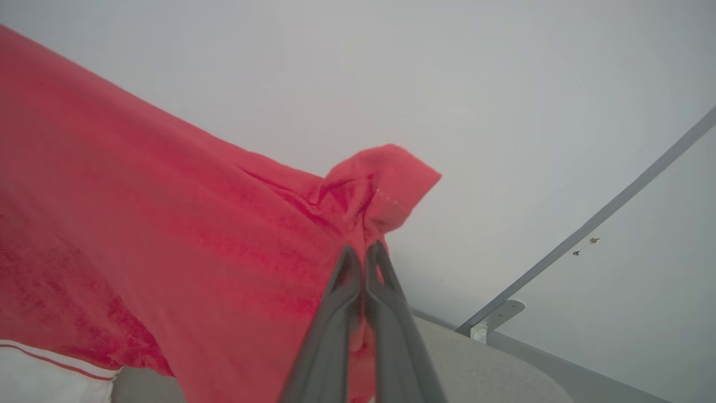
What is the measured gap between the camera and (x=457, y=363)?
14.71 inches

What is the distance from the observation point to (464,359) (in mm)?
382

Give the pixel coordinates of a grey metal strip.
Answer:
[588, 230]

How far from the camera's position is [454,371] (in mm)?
363
